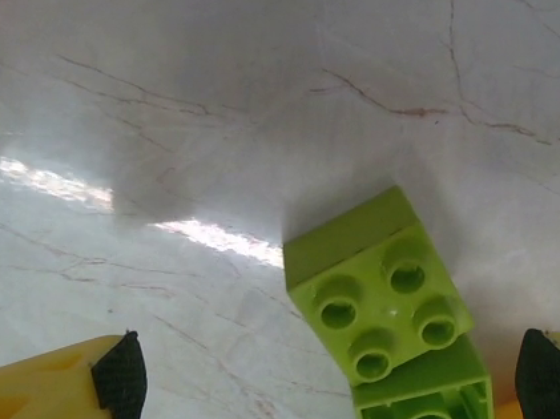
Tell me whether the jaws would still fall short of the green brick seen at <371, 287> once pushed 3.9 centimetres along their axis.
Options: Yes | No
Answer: No
